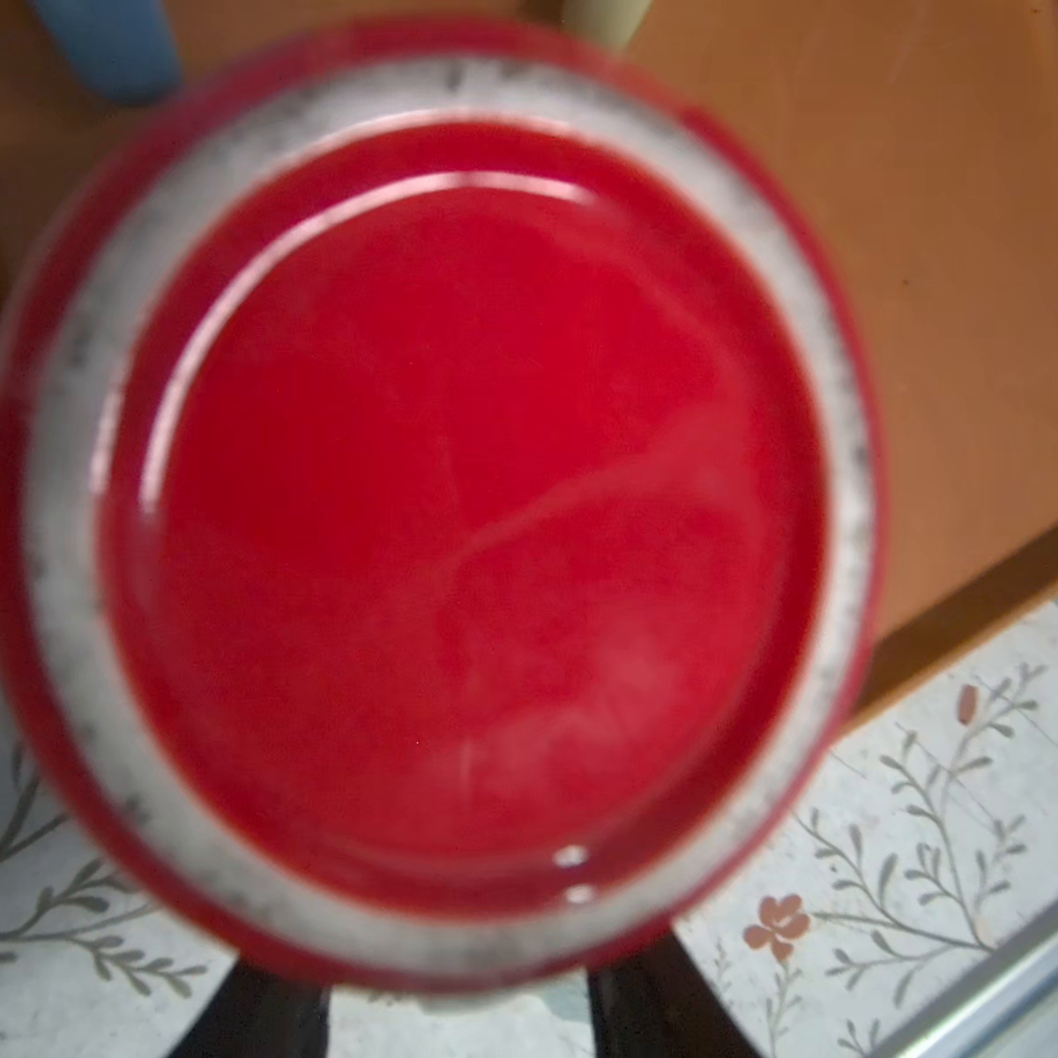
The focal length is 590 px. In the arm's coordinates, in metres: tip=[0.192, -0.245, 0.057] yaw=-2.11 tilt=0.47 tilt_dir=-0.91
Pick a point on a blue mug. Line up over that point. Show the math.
Blue mug: pixel (115, 41)
Where the gripper would land: (419, 754)
Error right in the image ≈ -0.048 m
Error up in the image ≈ 0.115 m
Image right, in the arm's axes = (cos(yaw), sin(yaw)) = (cos(-2.11), sin(-2.11)) = (-0.513, -0.858)
Image up, in the arm's axes = (-sin(yaw), cos(yaw)) = (0.858, -0.513)
Move = error right × image right + error up × image up = -0.048 × (-0.513, -0.858) + 0.115 × (0.858, -0.513) = (0.123, -0.018) m
Target = tip + move = (0.192, -0.245) + (0.123, -0.018) = (0.315, -0.263) m
Distance to move = √(0.123² + (-0.018)²) = 0.124 m
Lined up to begin with (within 0.02 m)? 0.124 ≥ 0.02, so no
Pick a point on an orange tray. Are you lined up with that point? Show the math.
Orange tray: pixel (956, 130)
Where the gripper would land: (419, 754)
Error right in the image ≈ 0.138 m
Error up in the image ≈ 0.144 m
Image right, in the arm's axes = (cos(yaw), sin(yaw)) = (cos(-2.11), sin(-2.11)) = (-0.513, -0.858)
Image up, in the arm's axes = (-sin(yaw), cos(yaw)) = (0.858, -0.513)
Move = error right × image right + error up × image up = 0.138 × (-0.513, -0.858) + 0.144 × (0.858, -0.513) = (0.053, -0.192) m
Target = tip + move = (0.192, -0.245) + (0.053, -0.192) = (0.245, -0.437) m
Distance to move = √(0.053² + (-0.192)²) = 0.199 m
Lined up (within 0.02 m)? 0.199 ≥ 0.02, so no
